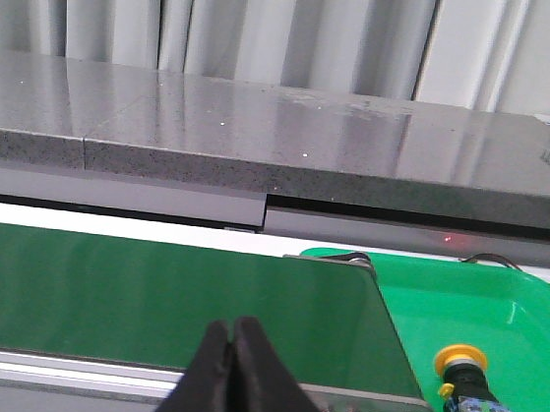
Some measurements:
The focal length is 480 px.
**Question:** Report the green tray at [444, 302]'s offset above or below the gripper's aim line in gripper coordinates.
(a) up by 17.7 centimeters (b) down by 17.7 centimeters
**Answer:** (b) down by 17.7 centimeters

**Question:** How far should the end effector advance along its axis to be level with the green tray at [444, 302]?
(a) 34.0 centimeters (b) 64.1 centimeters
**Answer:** (a) 34.0 centimeters

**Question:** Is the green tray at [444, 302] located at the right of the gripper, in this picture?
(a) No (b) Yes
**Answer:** (b) Yes

